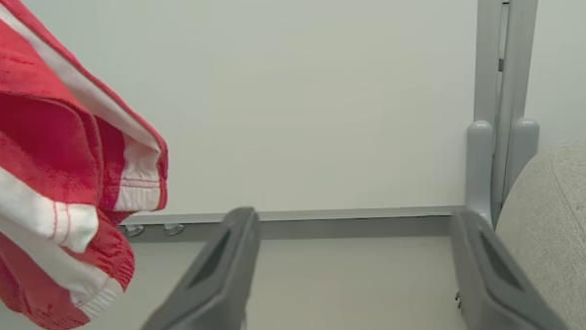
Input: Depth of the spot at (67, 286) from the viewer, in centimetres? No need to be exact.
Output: 22
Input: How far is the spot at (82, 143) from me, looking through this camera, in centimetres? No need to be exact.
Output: 22
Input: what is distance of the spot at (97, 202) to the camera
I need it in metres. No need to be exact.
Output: 0.23
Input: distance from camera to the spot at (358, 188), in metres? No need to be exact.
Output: 0.83
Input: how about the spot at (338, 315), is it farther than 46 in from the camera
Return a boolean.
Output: False
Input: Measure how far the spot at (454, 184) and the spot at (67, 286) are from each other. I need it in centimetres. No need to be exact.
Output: 68
